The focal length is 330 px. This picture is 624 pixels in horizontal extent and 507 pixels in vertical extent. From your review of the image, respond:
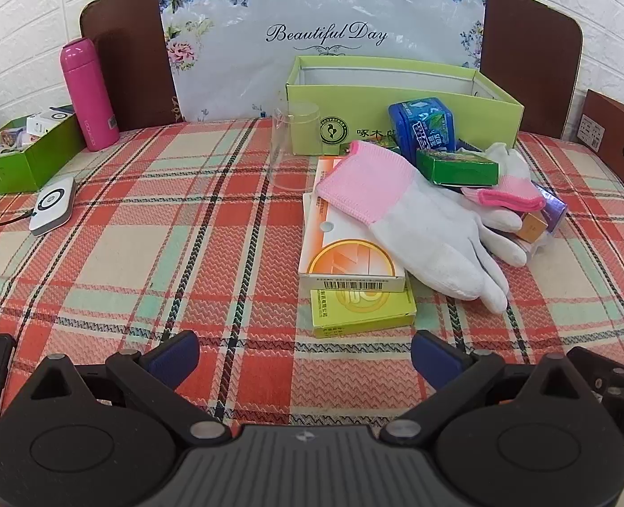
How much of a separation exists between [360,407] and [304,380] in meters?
0.04

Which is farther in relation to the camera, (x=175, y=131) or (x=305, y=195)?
(x=175, y=131)

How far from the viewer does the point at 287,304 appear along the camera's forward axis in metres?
0.23

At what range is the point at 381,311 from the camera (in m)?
0.20

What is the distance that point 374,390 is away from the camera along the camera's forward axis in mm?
184

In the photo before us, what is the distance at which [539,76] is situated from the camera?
0.40m

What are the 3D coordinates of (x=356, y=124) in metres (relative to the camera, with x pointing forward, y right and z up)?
(0.342, 0.049, 0.141)

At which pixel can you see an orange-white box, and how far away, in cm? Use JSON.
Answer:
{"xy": [345, 249], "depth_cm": 20.8}

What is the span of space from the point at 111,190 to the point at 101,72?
237 mm

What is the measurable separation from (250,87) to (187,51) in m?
0.12

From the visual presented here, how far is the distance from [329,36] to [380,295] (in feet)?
1.27

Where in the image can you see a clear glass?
[293,146]

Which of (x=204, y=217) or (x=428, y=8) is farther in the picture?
(x=428, y=8)

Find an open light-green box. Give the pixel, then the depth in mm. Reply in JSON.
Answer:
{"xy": [487, 119], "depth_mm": 321}

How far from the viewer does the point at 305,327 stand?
0.22m

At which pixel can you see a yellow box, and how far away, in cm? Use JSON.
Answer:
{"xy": [363, 307], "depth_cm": 20.4}

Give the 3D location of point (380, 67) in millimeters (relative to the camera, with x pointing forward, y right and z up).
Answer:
(426, 101, 272)

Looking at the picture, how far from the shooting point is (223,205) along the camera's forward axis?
12.46 inches

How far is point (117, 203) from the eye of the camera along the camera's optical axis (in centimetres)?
32.5

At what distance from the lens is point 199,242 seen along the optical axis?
0.28 metres

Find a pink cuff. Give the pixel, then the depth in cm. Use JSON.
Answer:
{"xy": [370, 182], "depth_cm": 22.4}

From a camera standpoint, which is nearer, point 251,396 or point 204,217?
point 251,396

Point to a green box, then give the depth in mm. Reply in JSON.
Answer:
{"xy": [457, 166], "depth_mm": 241}
